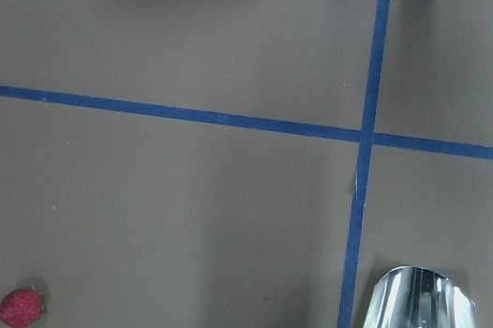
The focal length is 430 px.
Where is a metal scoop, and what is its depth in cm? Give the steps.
Location: (418, 305)
Edges: (369, 304), (475, 304)
Size in the image = 475 − 369 = 106 px
Real size ≈ 7.6 cm
Distance = focal length × real size ÷ size in the image = 430 × 7.6 ÷ 106 = 30.8 cm
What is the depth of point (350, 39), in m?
0.36
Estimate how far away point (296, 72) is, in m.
0.36
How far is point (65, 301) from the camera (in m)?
0.37
